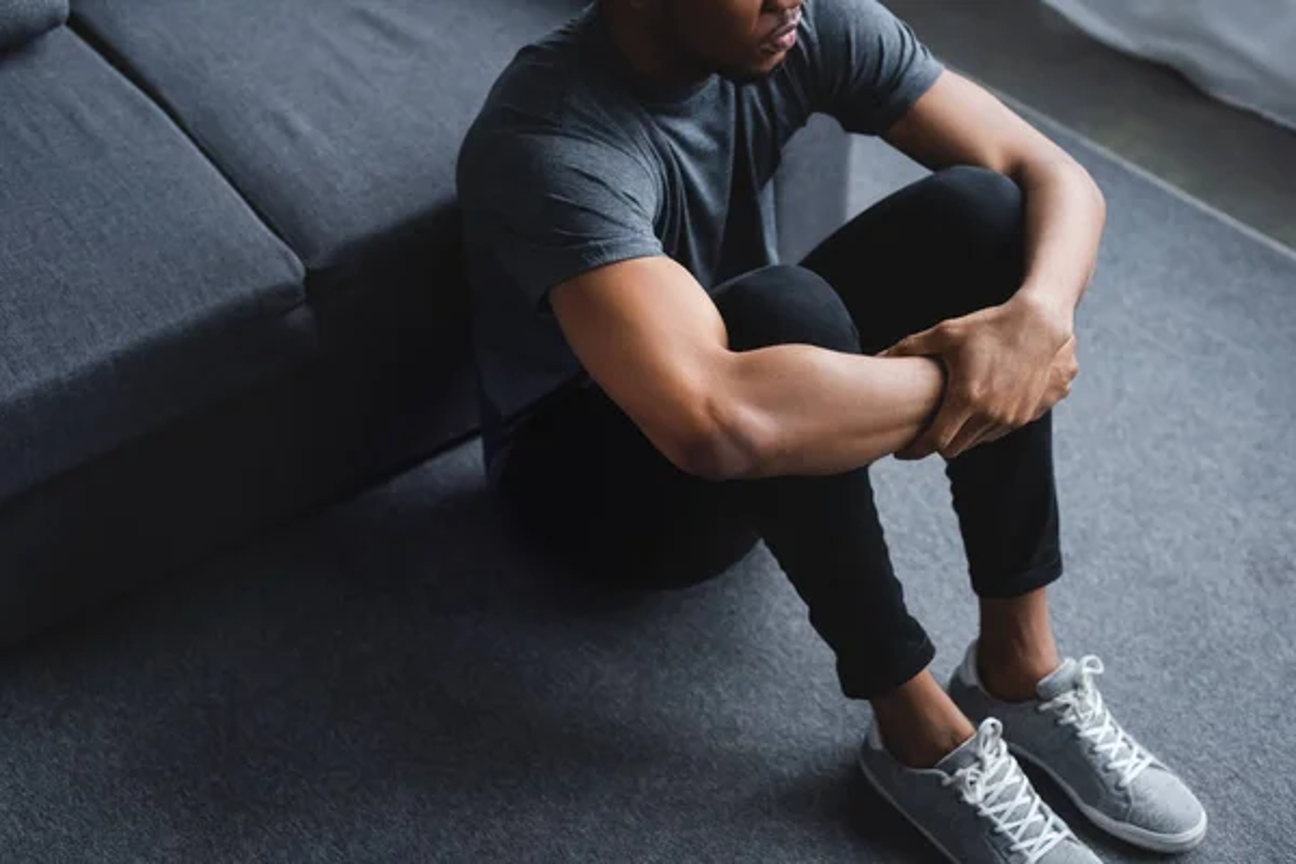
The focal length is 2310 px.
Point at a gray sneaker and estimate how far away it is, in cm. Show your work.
Position in the image: (1089, 757)
Endpoints: (966, 657), (1199, 841)
Span in pixels = √((1199 - 966)² + (841 - 657)²) = 297 px
Actual span ≈ 26.0 cm
Depth = focal length × actual span / span in pixels = 2310 × 26.0 / 297 = 202.2 cm
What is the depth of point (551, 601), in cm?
223.4
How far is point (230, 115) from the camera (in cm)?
221.3
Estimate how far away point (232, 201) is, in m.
2.117
